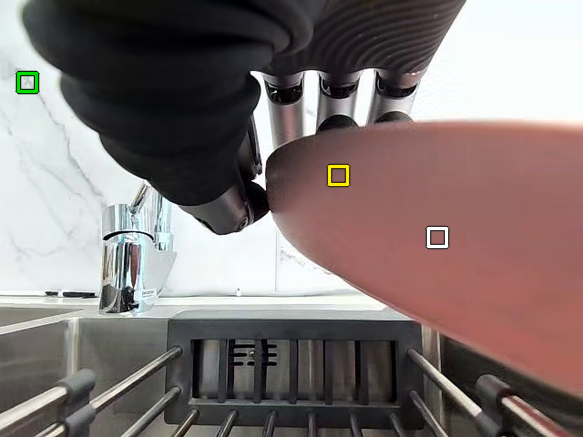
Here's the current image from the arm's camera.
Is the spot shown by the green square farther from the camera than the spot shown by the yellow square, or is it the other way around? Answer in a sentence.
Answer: Out of the spot shown by the green square and the spot shown by the yellow square, the one further from the camera is the spot shown by the green square.
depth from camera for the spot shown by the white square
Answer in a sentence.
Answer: The spot shown by the white square has a depth from the camera of 55 mm.
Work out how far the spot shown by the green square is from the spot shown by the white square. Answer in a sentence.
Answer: The straight-line distance between the spot shown by the green square and the spot shown by the white square is 578 mm.
